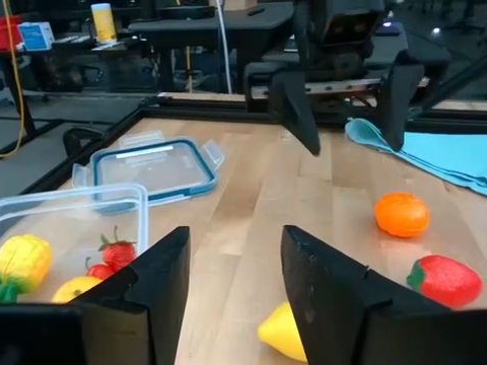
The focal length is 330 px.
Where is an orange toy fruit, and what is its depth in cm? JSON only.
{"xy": [402, 213], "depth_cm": 34.2}
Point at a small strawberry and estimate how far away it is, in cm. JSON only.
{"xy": [118, 249], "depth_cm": 32.0}
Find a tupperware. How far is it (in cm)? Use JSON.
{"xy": [171, 166], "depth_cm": 50.5}
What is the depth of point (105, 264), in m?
0.324
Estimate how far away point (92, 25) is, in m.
2.115
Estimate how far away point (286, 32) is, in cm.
95.0
